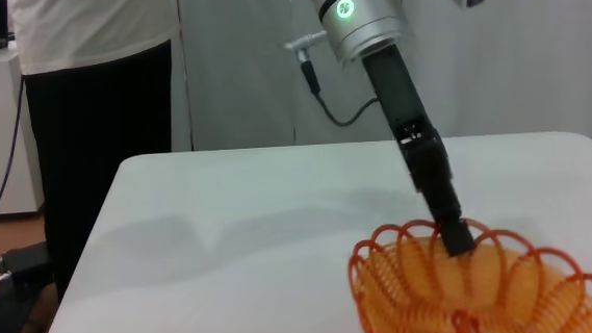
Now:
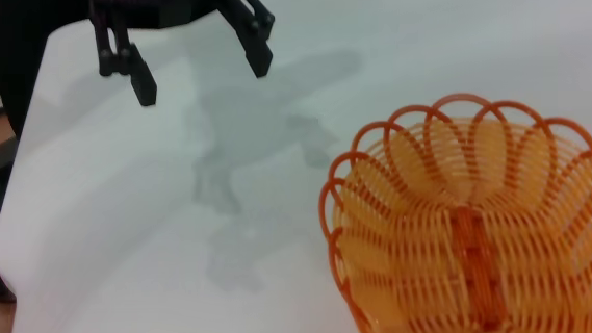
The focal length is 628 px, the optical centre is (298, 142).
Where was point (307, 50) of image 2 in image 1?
[356, 215]
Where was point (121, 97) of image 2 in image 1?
[181, 225]
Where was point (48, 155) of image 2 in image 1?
[108, 266]
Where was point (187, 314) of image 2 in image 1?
out of view
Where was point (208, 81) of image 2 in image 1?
[262, 226]
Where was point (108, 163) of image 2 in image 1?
[162, 284]
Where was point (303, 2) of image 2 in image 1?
[356, 171]
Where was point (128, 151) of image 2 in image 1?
[182, 276]
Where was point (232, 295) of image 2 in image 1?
out of view
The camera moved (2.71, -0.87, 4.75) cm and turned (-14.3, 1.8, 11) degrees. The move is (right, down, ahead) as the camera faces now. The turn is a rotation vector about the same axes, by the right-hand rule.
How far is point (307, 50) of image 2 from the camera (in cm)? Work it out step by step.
In image 1: (356, 215)
Lens distortion: small
Corrected for the turn = (356, 215) rotated by (14.3, -1.8, -11) degrees = (334, 48)
Disparity in x = 334 - 307 = 27 px
Pixels from centre = 334 - 298 = 36 px
Depth = (focal length × move right - pixels from centre × move ahead) / disparity = (628 × 2.71 - 36 × 4.75) / 27 = (1701.88 - 171) / 27 = 1530.88 / 27 = 56.7 cm
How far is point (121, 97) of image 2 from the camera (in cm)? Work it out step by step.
In image 1: (181, 225)
Lens distortion: small
Corrected for the turn = (181, 225) rotated by (14.3, -1.8, -11) degrees = (164, 91)
Disparity in x = 164 - 121 = 43 px
Pixels from centre = 164 - 298 = -134 px
Depth = (focal length × move right - pixels from centre × move ahead) / disparity = (628 × 2.71 - (-134) × 4.75) / 43 = (1701.88 - (-636.5)) / 43 = 2338.38 / 43 = 54.4 cm
